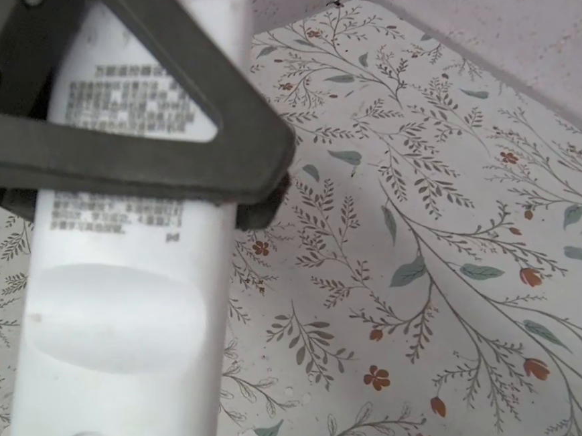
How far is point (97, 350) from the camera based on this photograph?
0.089 meters

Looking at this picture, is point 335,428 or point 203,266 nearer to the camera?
point 203,266

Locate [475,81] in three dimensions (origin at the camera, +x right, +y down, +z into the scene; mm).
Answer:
(184, -129, 553)

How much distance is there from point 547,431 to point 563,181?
0.226 m

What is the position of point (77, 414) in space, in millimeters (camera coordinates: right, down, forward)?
(-45, 39, 85)

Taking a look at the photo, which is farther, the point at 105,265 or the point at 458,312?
the point at 458,312

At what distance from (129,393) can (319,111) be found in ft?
1.434

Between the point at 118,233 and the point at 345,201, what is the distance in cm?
33.5

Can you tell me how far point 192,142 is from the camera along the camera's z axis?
93 millimetres

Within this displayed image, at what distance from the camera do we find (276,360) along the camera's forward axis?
1.021 ft

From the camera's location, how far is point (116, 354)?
8.9cm

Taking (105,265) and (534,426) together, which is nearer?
(105,265)

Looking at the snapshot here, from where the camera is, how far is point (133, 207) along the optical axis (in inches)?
3.79

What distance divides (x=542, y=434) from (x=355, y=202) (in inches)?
8.00

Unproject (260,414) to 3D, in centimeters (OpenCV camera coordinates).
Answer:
(-2.0, 12.1, 28.4)

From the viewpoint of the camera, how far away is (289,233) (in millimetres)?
388

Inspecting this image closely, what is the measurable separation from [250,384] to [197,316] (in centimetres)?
22.1

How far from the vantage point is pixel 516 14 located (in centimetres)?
57.7

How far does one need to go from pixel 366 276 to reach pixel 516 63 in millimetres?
349

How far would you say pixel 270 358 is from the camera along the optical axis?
1.022ft

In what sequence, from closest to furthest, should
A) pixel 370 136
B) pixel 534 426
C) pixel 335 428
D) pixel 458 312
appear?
pixel 335 428 < pixel 534 426 < pixel 458 312 < pixel 370 136

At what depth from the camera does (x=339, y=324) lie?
337 millimetres

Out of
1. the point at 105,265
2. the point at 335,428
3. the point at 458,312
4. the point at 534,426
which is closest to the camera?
the point at 105,265
